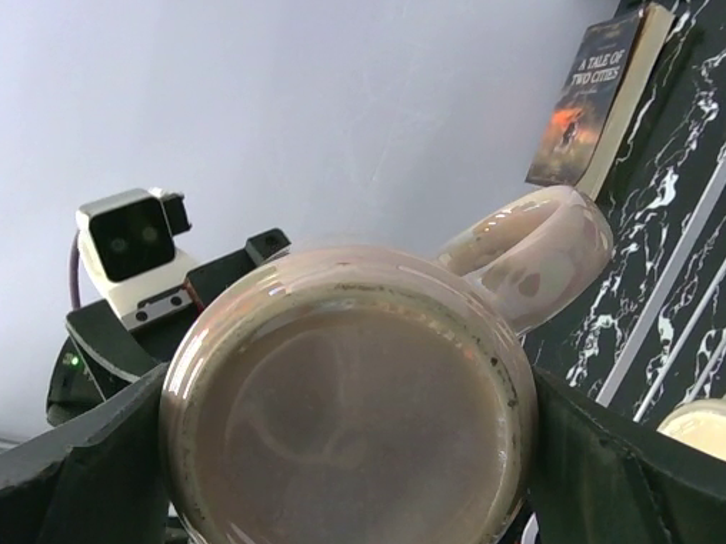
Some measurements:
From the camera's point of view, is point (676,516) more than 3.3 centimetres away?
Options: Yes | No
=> Yes
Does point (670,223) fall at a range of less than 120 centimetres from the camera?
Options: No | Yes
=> Yes
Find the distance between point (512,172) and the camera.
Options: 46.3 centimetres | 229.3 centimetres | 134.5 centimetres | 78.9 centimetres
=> 78.9 centimetres
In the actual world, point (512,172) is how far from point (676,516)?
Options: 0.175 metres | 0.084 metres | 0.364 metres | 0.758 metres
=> 0.758 metres
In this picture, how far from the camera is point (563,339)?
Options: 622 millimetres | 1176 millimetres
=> 622 millimetres
